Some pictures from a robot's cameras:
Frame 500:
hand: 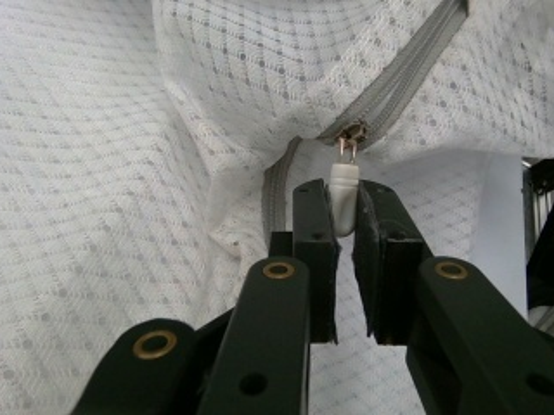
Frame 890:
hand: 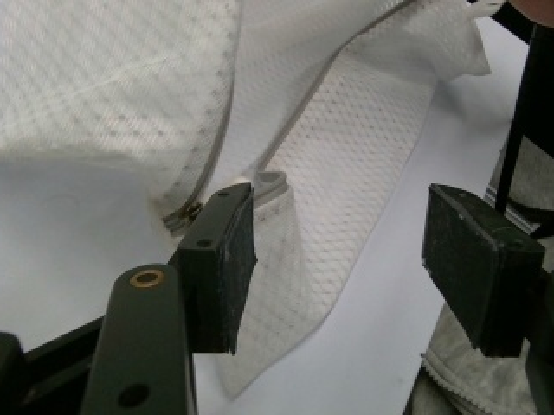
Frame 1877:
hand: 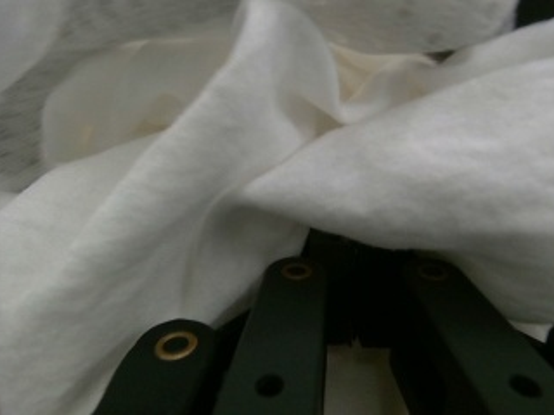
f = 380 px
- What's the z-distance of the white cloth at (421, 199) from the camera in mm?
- The camera is 58 mm from the white cloth at (421, 199).
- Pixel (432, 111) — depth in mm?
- Around 63 mm.
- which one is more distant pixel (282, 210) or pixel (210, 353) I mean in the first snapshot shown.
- pixel (282, 210)
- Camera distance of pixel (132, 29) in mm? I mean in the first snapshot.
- 165 mm, roughly.
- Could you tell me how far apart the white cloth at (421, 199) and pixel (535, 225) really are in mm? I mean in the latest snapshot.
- Around 17 mm.
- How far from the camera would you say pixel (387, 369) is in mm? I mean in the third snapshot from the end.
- Around 135 mm.
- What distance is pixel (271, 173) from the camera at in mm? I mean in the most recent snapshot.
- It's about 69 mm away.
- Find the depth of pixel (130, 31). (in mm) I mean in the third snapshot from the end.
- The camera is 164 mm from pixel (130, 31).
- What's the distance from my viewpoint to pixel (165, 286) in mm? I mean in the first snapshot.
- Somewhere near 127 mm.
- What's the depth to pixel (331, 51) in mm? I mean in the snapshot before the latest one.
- Its depth is about 291 mm.
